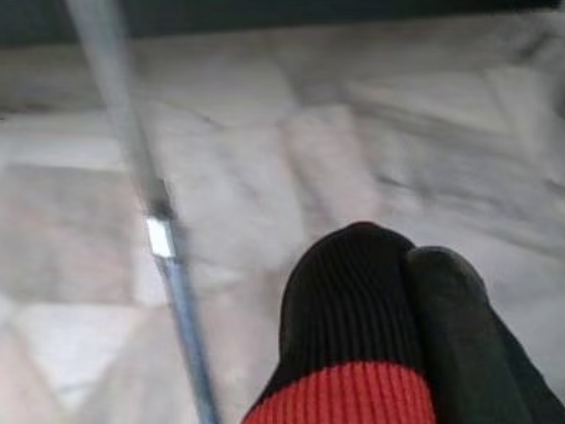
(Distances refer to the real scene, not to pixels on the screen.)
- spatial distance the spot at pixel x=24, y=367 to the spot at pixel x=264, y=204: 43.4cm
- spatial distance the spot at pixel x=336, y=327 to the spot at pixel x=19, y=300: 91.1cm
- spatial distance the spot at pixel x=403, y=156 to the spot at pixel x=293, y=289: 98.6cm
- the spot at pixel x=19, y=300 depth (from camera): 87.5cm
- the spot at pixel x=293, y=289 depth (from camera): 8.0cm
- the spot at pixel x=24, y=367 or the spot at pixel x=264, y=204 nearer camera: the spot at pixel x=24, y=367
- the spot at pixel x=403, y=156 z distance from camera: 103.6cm
